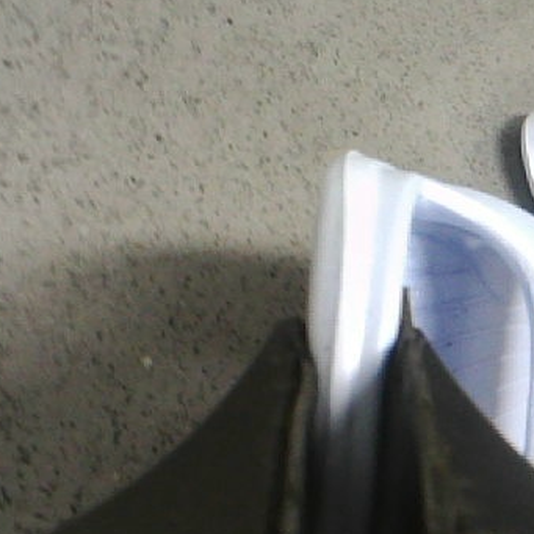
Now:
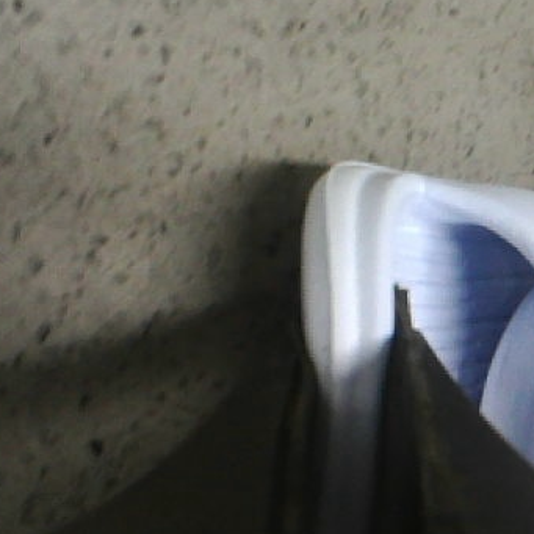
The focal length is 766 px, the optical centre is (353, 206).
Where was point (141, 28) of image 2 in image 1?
[189, 176]
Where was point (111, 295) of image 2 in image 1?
[199, 304]
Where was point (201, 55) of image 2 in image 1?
[219, 183]
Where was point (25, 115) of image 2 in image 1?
[146, 226]
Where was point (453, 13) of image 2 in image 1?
[355, 131]
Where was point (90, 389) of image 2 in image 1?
[197, 348]
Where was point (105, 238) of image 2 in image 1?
[191, 278]
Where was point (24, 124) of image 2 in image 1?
[146, 230]
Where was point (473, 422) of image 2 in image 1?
on the gripper
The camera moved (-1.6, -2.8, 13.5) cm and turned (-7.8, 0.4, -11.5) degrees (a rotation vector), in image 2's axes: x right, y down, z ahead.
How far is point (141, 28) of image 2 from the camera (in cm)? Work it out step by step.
Same point in image 1: (189, 176)
Lens distortion: small
Corrected for the turn = (189, 176) rotated by (7.8, -0.4, 11.5) degrees = (201, 37)
Shift in x = 201 - 141 = 60 px
Pixels from centre = 201 - 353 = -152 px
Depth = (focal length · move right - pixels from centre · move ahead) / shift = (766 · (-1.6) - (-152) · 13.5) / 60 = (-1225.6 - (-2052)) / 60 = 826.4 / 60 = 13.8 cm
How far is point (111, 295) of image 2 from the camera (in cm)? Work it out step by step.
Same point in image 1: (199, 304)
Lens distortion: small
Corrected for the turn = (199, 304) rotated by (7.8, -0.4, 11.5) degrees = (188, 167)
Shift in y = 167 - 295 = -128 px
Pixels from centre = 167 - 206 = -39 px
Depth = (focal length · move down - pixels from centre · move ahead) / shift = (766 · (-2.8) - (-39) · 13.5) / (-128) = (-2144.8 - (-526.5)) / (-128) = -1618.3 / (-128) = 12.6 cm
